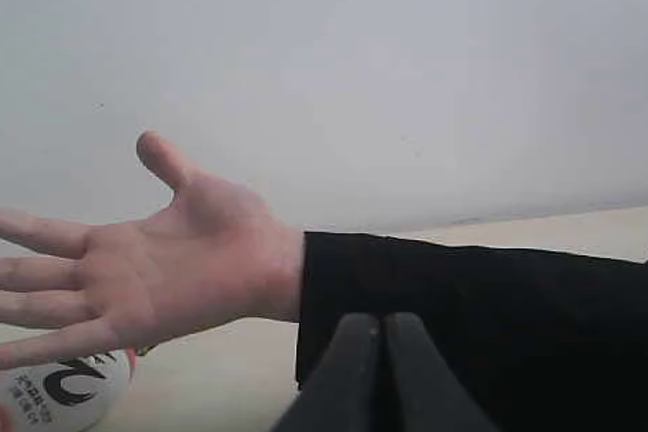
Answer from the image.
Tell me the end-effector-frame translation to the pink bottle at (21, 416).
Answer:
Left: 21.3 centimetres; down: 21.0 centimetres; forward: 24.1 centimetres
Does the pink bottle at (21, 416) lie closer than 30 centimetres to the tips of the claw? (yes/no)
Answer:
No
